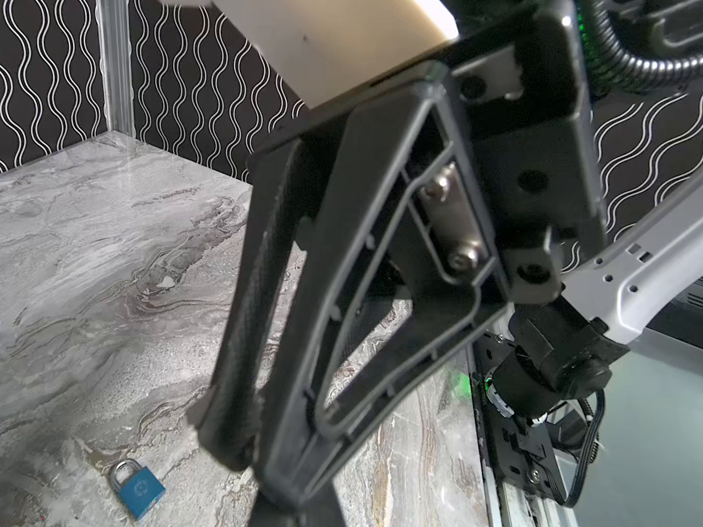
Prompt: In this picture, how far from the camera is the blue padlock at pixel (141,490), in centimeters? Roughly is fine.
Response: 27 centimeters

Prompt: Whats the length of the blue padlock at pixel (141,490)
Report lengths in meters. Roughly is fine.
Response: 0.04 meters

